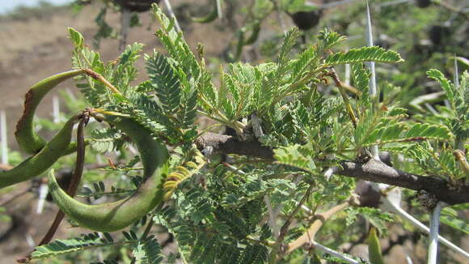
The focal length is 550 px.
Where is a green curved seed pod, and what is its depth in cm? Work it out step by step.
Position in the image: (133, 202)
Edge pixels: (81, 225), (164, 145)
Size in the image = √((164 - 81)² + (225 - 145)²) = 115 px
Real size ≈ 3.6 cm
Depth = focal length · real size / size in the image = 550 · 3.6 / 115 = 17.2 cm
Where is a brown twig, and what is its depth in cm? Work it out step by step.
Position in the image: (73, 179)
Edge pixels: (48, 242), (88, 117)
Size in the image = √((88 - 48)² + (242 - 117)²) = 131 px
Real size ≈ 4.4 cm
Depth = focal length · real size / size in the image = 550 · 4.4 / 131 = 18.5 cm
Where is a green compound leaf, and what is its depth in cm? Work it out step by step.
Position in the image: (73, 245)
Edge pixels: (31, 253), (134, 241)
Size in the image = √((134 - 31)² + (253 - 241)²) = 104 px
Real size ≈ 3.7 cm
Depth = focal length · real size / size in the image = 550 · 3.7 / 104 = 19.6 cm
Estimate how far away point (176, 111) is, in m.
0.188
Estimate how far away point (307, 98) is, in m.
0.207
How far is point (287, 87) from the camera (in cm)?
19.1
